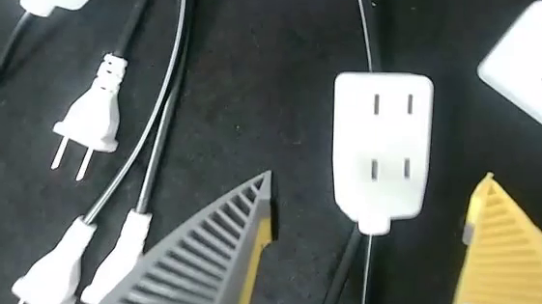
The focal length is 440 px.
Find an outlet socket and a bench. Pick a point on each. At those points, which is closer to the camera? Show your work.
Outlet socket: at (384, 131), depth ≈ 13.7 cm
Bench: at (242, 63), depth ≈ 17.6 cm
Compare the depths: 13.7 < 17.6
Answer: outlet socket
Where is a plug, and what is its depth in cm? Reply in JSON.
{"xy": [90, 120], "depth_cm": 17.6}
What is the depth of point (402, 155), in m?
0.136
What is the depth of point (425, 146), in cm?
13.6
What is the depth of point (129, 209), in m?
0.185
